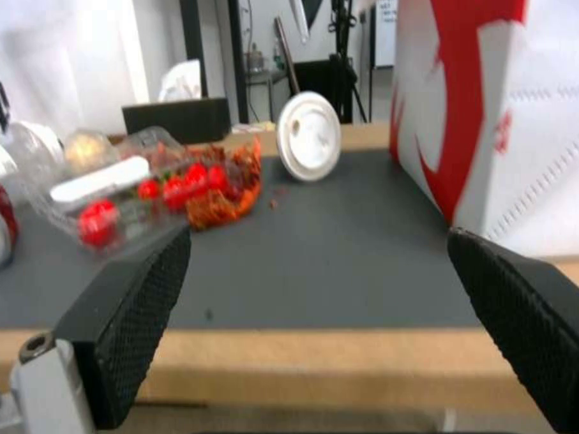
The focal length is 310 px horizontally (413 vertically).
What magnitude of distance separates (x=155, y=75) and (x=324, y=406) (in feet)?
2.89

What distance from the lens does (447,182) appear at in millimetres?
280

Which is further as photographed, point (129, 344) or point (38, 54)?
point (38, 54)

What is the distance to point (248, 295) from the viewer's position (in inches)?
9.46

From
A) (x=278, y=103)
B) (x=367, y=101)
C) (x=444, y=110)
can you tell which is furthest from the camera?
(x=367, y=101)

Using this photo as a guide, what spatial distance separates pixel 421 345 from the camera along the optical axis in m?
0.18

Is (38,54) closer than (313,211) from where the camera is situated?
No

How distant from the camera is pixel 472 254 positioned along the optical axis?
105 mm

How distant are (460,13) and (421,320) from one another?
0.605ft

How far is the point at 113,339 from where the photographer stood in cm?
7.2

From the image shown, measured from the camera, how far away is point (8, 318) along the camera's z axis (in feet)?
0.81

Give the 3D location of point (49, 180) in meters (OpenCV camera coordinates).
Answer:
(-0.351, -0.040, 0.453)

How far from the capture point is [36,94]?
0.86 m

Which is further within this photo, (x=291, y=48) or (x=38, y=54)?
(x=291, y=48)

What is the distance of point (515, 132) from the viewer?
21.3 cm

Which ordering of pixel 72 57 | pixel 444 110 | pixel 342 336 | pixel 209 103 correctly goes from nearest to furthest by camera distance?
pixel 342 336 → pixel 444 110 → pixel 209 103 → pixel 72 57

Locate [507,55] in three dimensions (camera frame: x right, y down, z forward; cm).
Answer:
(14.4, -8.0, 20.1)

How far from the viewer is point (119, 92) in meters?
0.79

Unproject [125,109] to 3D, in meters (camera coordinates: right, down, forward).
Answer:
(-0.381, -0.188, 0.721)

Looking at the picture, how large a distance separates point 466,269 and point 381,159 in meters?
0.40

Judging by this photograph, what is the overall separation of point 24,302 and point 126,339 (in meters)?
0.26

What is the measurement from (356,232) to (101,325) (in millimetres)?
257

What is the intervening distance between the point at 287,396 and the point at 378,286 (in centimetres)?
9.4
